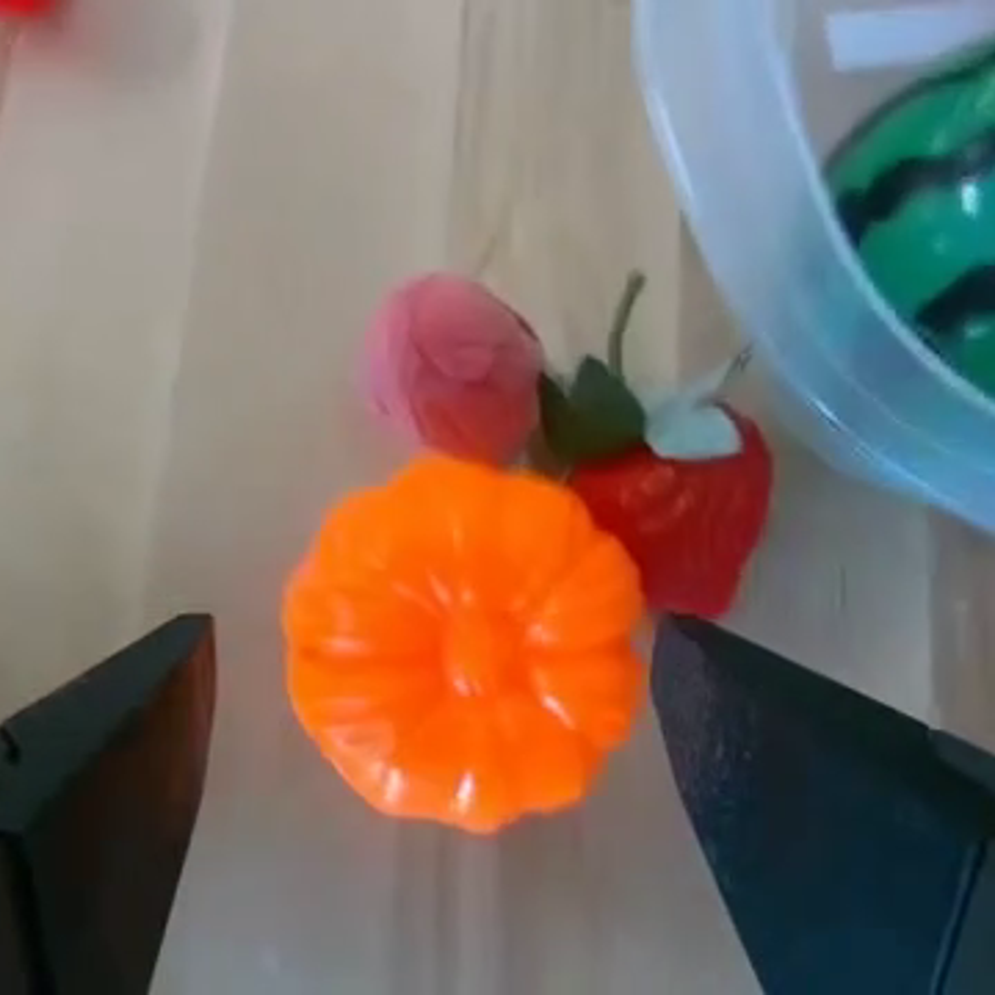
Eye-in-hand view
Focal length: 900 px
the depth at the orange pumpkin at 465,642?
about 12.0 centimetres

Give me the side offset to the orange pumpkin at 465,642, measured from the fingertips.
0.2 centimetres to the right

